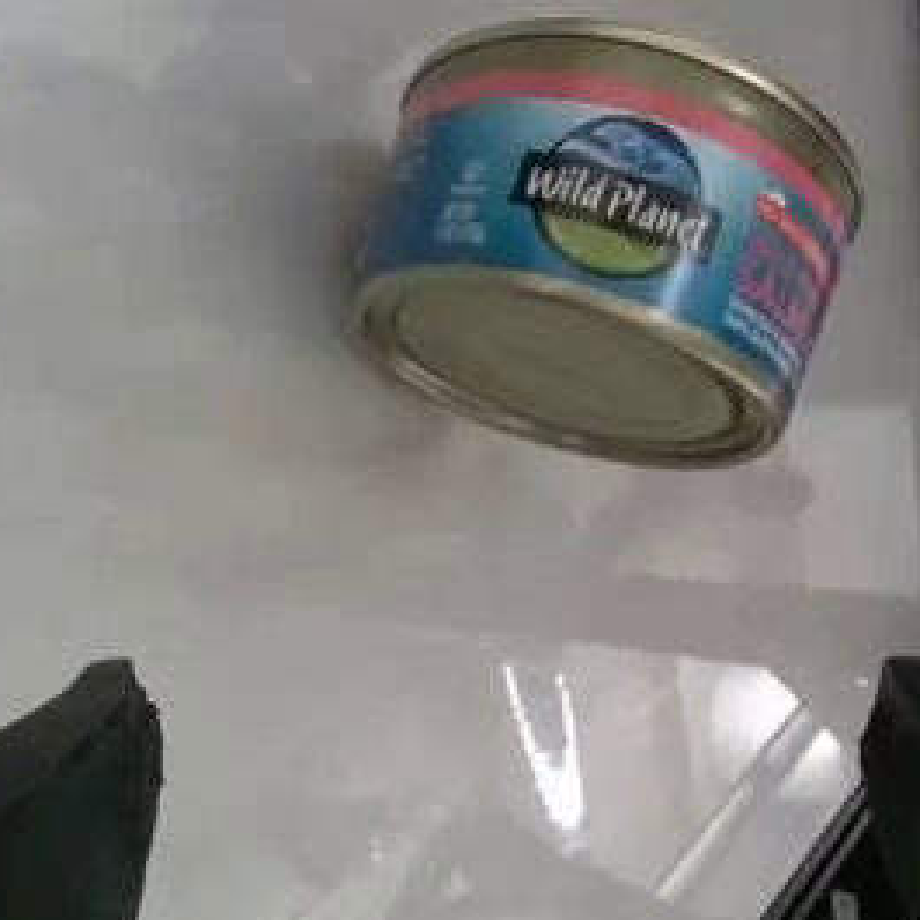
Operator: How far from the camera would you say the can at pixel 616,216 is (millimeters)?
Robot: Roughly 174 millimeters from the viewpoint.
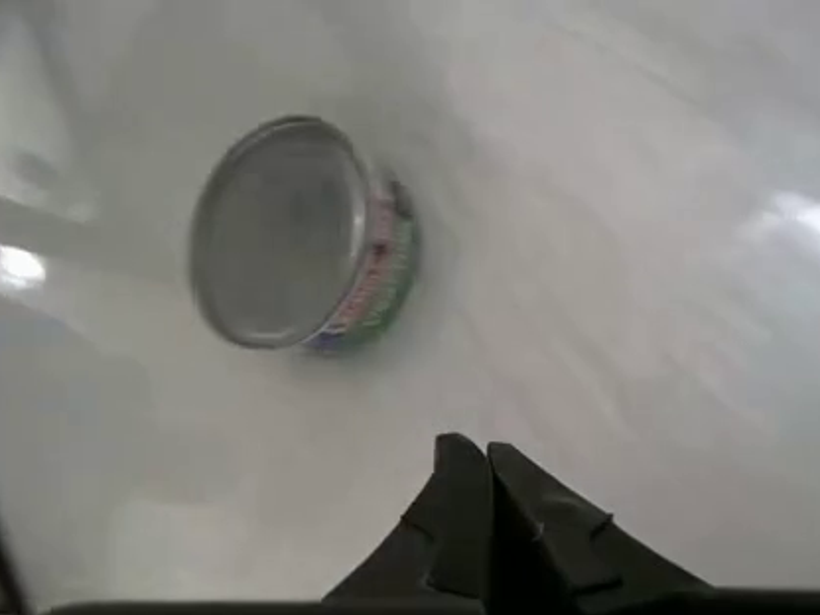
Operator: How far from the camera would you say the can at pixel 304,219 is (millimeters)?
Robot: Roughly 222 millimeters from the viewpoint.
